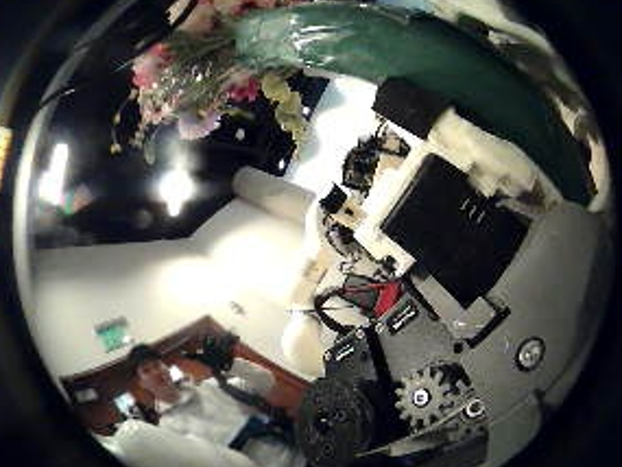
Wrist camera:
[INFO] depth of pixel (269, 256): 2.36 m
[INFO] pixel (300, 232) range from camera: 2.80 m
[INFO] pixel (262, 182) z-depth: 2.73 m
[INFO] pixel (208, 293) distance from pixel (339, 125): 4.54 m
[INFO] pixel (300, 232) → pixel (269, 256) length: 0.70 m
